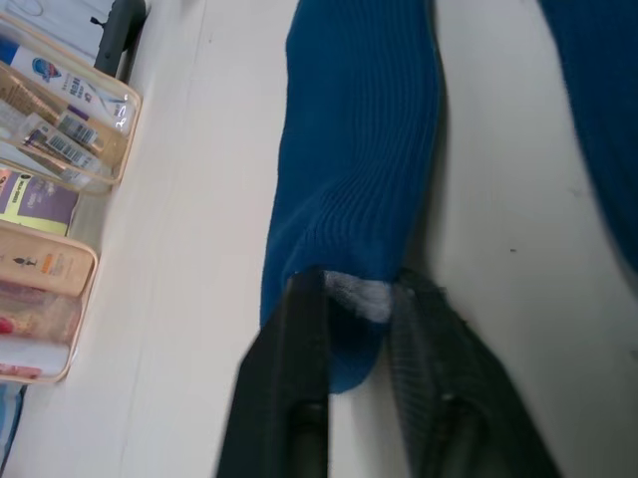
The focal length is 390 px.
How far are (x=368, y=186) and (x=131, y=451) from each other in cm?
18.2

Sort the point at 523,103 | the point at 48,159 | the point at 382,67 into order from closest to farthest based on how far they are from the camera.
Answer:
1. the point at 523,103
2. the point at 382,67
3. the point at 48,159

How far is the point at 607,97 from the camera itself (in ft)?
0.245

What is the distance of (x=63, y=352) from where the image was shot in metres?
0.316

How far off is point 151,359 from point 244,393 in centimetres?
16.8

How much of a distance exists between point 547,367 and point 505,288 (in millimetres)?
17

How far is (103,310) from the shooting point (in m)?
0.300

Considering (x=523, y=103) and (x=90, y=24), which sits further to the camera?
(x=90, y=24)

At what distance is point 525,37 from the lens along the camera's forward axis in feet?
0.320

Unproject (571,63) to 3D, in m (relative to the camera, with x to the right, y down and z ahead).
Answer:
(0.054, -0.037, 0.082)

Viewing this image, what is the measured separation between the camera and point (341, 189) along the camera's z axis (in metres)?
0.112

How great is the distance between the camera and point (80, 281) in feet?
1.100

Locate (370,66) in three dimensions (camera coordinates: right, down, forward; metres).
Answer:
(0.018, -0.056, 0.128)

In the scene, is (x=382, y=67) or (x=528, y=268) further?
(x=382, y=67)

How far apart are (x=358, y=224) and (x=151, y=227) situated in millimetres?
214

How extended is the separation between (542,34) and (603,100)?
0.030m

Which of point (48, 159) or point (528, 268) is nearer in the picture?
point (528, 268)

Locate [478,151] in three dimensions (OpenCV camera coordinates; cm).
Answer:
(4.1, -2.2, 9.8)

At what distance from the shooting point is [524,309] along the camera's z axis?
0.079 meters

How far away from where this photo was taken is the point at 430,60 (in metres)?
0.114

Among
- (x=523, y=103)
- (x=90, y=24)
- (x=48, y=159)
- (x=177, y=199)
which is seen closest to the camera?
(x=523, y=103)

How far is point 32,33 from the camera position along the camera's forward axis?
13.63 inches

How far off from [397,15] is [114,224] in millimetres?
307
